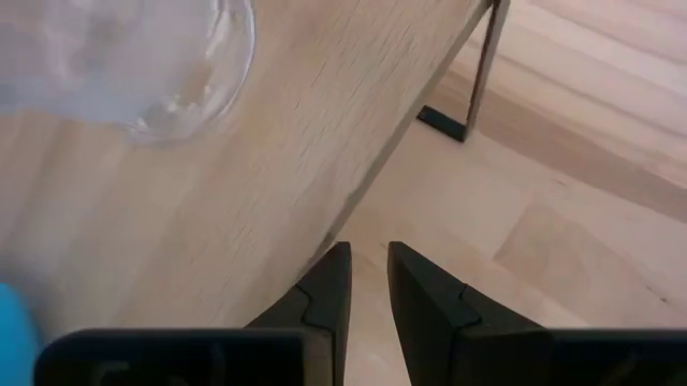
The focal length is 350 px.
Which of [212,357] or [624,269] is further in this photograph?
[624,269]

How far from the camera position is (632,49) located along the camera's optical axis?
0.690 ft

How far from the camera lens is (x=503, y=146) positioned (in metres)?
0.223

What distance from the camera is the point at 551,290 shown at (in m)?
0.206

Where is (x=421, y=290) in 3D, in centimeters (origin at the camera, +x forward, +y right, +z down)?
(7.5, 1.7, 2.0)

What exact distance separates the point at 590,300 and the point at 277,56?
21.6 cm

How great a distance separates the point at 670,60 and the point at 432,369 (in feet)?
0.819

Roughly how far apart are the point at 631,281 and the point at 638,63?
0.427 feet

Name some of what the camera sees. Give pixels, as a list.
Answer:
- clear cup [140,64]

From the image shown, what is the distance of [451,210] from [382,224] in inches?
1.81

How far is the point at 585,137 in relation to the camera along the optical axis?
0.693 ft

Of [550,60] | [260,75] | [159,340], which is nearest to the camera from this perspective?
[159,340]

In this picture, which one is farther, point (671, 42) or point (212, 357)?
point (671, 42)

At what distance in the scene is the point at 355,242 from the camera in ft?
0.793

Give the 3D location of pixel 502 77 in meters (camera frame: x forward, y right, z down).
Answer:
(0.228, 0.106, -0.077)

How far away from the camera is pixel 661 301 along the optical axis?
191mm

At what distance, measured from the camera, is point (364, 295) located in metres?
0.236

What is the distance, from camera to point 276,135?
104 millimetres
